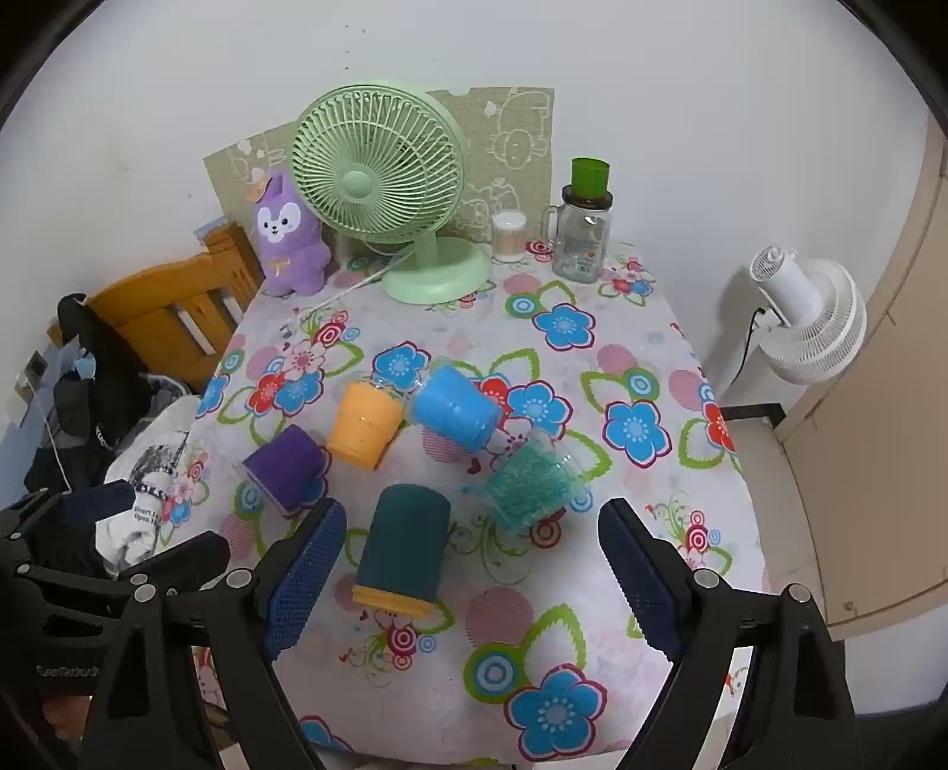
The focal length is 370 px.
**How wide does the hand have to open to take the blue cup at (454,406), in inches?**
2

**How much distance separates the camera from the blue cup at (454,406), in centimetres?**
34

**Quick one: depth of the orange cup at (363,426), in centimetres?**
34

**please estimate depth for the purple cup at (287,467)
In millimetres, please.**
321

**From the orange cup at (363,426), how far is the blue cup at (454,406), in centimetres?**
9

